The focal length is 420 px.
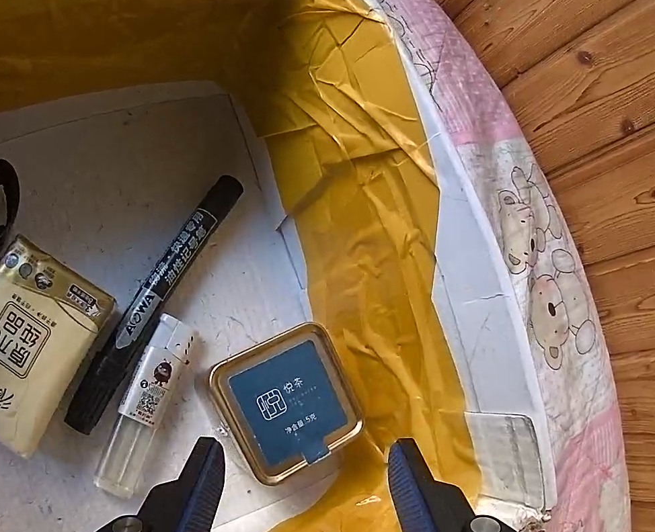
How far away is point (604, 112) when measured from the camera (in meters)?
0.270

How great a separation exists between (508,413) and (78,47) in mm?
212

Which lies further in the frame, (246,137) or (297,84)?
(246,137)

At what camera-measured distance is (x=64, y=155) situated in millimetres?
171

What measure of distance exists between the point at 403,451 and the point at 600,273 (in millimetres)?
320

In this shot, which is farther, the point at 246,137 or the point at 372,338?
the point at 246,137

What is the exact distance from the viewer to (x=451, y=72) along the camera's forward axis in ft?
1.003

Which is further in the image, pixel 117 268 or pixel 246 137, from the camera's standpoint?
pixel 246 137

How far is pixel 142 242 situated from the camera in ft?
0.583

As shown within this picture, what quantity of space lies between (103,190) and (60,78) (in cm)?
6.2

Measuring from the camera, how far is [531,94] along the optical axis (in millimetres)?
320

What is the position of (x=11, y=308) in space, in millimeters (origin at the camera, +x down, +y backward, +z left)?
(11, -123, 119)

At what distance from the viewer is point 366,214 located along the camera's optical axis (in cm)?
14.2

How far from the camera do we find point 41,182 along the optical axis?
0.163m

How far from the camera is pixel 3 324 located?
12.0 cm

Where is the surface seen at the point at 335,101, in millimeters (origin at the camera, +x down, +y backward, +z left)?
(-59, -140, -3)

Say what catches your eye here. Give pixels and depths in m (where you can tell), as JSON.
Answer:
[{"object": "blue label", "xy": [287, 403], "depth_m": 0.136}, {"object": "small clear bottle", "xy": [144, 406]}, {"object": "black marker", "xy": [158, 302], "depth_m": 0.162}, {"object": "wooden panel wall", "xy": [642, 188], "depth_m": 0.263}]

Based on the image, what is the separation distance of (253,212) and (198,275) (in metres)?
0.043
